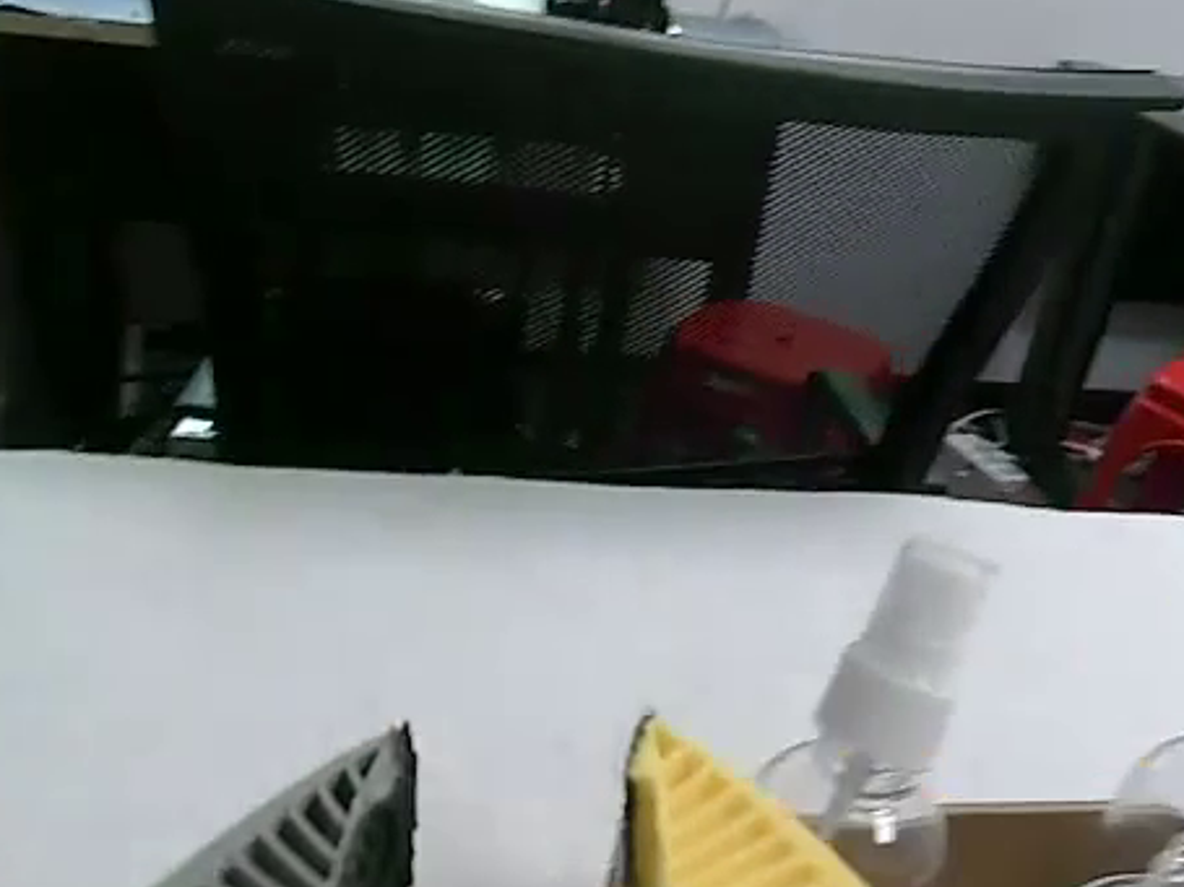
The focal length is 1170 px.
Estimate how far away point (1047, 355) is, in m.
2.021
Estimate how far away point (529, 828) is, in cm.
34.6
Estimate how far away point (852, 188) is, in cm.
55.4
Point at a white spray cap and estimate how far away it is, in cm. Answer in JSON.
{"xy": [888, 701], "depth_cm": 22.4}
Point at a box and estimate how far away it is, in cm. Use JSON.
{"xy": [1016, 857], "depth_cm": 30.9}
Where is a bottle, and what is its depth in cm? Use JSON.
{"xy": [854, 781], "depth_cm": 23.0}
